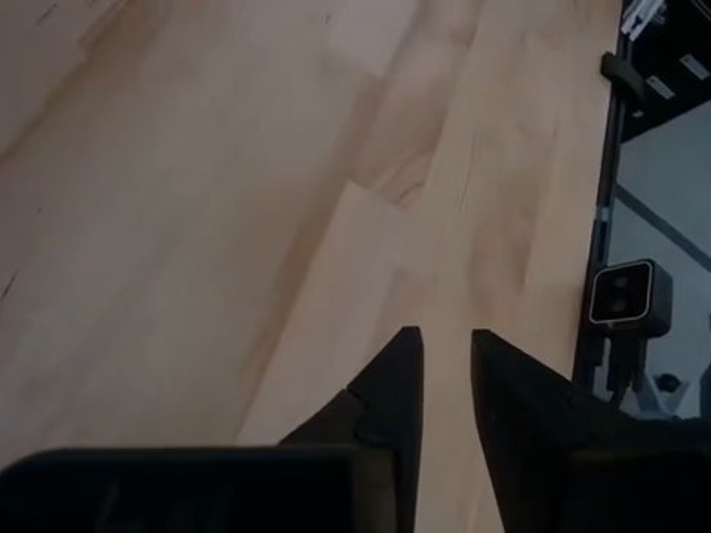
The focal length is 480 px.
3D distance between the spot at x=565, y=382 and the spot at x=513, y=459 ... 1.5cm
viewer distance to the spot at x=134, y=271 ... 22.4cm
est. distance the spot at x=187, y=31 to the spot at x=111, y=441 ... 20.7cm
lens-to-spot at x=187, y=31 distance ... 26.5cm
